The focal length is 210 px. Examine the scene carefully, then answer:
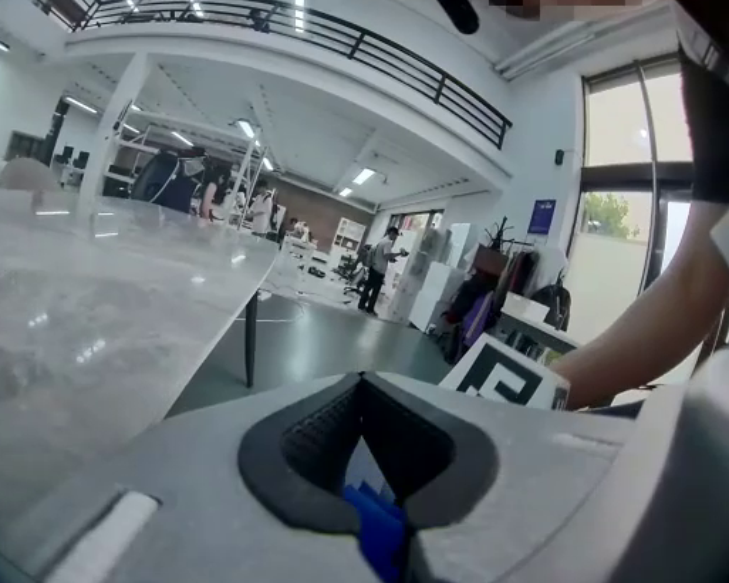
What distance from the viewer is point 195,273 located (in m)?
0.240

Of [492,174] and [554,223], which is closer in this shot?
[554,223]

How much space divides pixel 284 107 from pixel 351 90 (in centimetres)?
157.5

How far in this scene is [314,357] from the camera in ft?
4.890

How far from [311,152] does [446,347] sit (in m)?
4.782

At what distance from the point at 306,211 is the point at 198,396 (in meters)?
5.782

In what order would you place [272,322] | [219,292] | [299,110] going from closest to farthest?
[219,292] → [272,322] → [299,110]

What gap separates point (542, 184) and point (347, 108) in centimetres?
265.9

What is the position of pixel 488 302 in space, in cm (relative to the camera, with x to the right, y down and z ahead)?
(132.9, 13.4, 212.3)

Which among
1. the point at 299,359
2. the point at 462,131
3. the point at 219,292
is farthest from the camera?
the point at 462,131

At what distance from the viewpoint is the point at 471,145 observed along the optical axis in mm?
2295

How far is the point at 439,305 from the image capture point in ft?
9.560

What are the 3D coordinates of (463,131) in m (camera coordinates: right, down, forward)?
(1.295, -2.037, 2.157)

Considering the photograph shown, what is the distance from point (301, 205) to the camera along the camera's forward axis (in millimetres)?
5698

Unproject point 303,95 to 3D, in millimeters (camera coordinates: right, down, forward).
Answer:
(-768, -2393, 1957)

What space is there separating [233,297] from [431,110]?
296.6 cm

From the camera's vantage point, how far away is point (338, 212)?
227.88 inches

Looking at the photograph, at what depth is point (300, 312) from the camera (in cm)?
219.8

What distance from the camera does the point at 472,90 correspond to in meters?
2.213

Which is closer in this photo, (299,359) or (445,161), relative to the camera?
(299,359)

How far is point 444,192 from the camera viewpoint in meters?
3.945

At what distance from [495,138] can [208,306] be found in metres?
4.094

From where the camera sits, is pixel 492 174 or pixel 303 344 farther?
pixel 492 174
